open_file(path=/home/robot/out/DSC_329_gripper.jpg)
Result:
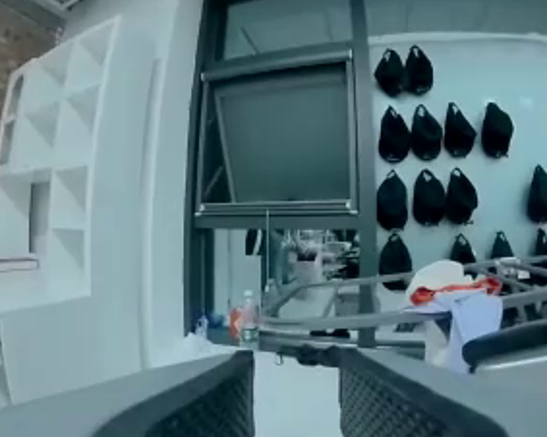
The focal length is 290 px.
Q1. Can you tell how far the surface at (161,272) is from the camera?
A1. 136 centimetres.

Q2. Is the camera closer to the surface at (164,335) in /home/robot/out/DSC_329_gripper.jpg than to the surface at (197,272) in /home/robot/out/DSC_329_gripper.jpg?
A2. Yes.

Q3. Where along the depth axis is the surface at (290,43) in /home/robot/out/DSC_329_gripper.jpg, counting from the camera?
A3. 160 centimetres.

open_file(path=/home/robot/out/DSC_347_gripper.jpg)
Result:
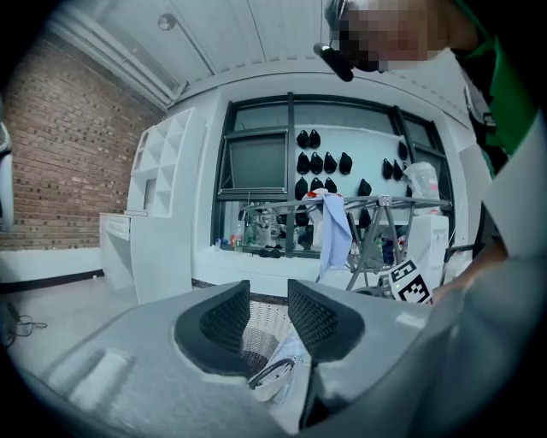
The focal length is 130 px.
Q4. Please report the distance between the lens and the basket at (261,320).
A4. 48 centimetres.

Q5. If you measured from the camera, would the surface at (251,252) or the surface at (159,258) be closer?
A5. The surface at (159,258).

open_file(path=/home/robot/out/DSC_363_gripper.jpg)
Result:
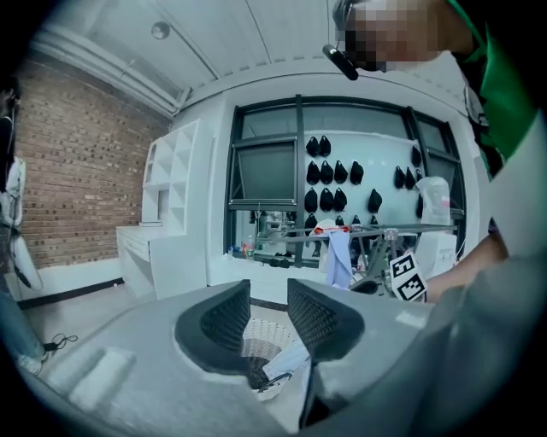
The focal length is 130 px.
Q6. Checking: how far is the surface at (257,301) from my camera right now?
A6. 117 centimetres.

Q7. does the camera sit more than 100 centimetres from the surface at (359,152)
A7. Yes.

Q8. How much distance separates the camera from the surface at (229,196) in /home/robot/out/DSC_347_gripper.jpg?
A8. 150 centimetres.

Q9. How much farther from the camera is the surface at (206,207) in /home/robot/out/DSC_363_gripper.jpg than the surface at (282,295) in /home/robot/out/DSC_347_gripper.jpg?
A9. 28 centimetres.

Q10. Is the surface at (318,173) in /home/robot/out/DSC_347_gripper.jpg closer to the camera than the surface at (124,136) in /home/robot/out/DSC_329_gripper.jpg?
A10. No.

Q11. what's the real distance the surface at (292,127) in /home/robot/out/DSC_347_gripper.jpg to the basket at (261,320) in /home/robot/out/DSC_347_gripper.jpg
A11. 181 centimetres.

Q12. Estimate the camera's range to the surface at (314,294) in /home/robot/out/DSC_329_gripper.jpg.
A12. 148 centimetres.

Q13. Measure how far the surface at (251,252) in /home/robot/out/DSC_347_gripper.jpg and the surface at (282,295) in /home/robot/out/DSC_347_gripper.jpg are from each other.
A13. 58 centimetres.

